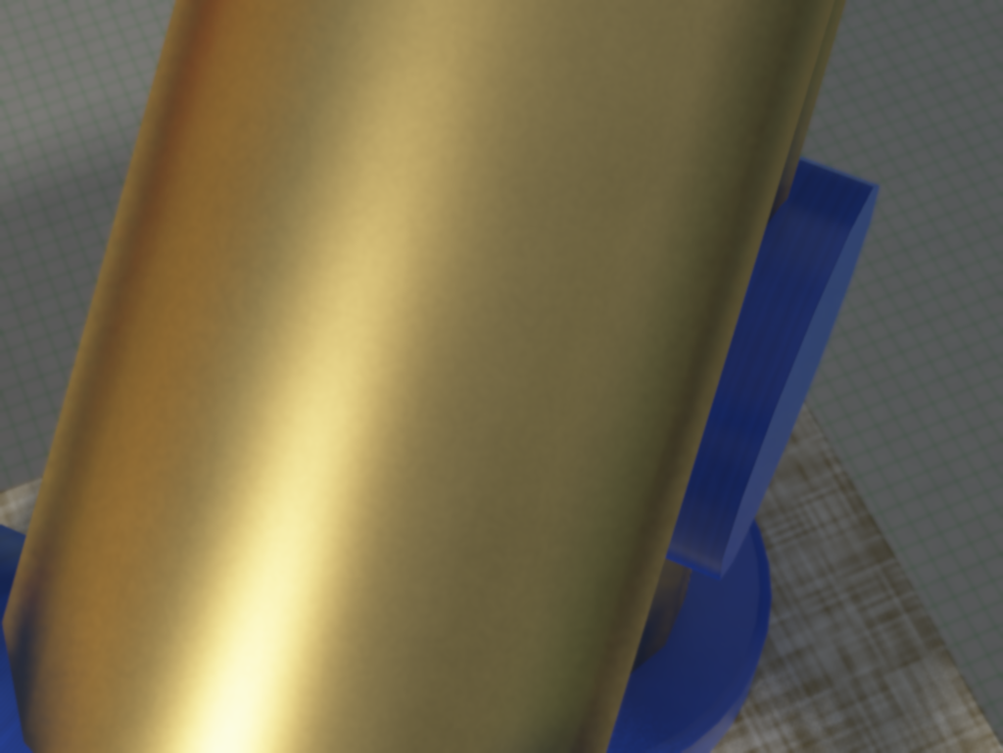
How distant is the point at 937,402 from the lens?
1719 millimetres

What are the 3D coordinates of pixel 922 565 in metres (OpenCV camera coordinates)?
(0.337, 0.151, 1.647)

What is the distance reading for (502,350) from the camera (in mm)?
205

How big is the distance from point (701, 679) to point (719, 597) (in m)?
0.026

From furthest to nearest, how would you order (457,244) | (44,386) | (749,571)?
(44,386), (749,571), (457,244)

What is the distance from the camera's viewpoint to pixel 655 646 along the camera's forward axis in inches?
22.78

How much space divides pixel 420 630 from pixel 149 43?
1.744 m

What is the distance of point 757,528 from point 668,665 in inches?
2.06

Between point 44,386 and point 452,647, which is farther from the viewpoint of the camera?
point 44,386

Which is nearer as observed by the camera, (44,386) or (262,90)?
(262,90)

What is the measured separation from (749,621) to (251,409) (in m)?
0.401

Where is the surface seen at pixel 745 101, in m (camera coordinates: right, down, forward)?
(0.026, -0.029, 0.214)

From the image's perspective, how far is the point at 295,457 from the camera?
20.5cm

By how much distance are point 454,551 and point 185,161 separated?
0.161 ft

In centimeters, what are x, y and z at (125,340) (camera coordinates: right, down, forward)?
(-4.0, -0.4, 21.7)

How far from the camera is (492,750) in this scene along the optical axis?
0.214 meters

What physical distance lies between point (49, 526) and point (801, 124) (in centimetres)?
21.6

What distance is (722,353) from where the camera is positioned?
23.1cm

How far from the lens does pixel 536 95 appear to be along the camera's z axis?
202 millimetres

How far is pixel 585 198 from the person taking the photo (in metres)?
0.205

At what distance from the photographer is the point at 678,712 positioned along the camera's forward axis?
0.576 metres

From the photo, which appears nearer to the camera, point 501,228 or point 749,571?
point 501,228

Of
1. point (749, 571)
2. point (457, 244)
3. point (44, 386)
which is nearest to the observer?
point (457, 244)
